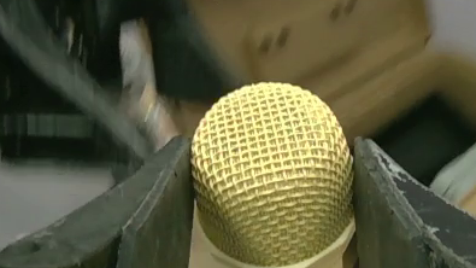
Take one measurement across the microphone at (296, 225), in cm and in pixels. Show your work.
Physical span ≈ 3.7 cm
Opposite edges: (201, 225), (353, 225)
Apparent span = 353 - 201 = 152 px
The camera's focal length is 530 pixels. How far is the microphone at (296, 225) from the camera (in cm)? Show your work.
Distance from the camera = focal length * physical span / apparent span = 530 * 3.7 / 152 = 12.9 cm
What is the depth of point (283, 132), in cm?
12.2
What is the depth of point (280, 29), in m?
0.647
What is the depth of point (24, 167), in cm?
25.1
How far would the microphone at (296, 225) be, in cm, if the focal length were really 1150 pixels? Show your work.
Distance from the camera = focal length * physical span / apparent span = 1150 * 3.7 / 152 = 28.0 cm
